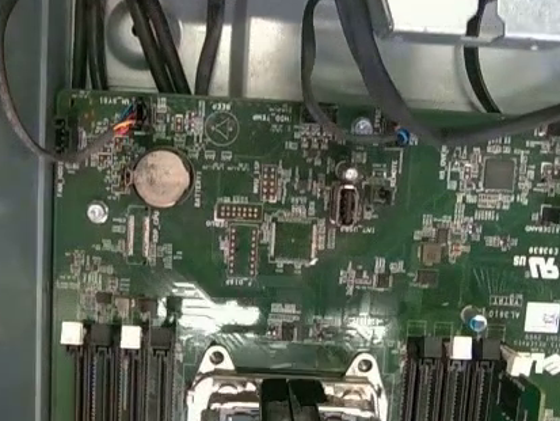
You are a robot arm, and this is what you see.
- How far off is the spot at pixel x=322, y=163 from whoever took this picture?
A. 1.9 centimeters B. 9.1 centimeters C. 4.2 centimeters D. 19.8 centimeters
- D
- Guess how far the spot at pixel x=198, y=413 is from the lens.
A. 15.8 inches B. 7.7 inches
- B
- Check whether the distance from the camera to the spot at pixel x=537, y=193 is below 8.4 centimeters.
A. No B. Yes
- A
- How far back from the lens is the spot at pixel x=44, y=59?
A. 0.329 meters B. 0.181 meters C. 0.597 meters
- B
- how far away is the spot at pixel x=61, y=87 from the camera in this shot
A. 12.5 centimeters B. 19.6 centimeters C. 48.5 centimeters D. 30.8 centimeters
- B
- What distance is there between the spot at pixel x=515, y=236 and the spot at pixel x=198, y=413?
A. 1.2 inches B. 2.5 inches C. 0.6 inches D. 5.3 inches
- D
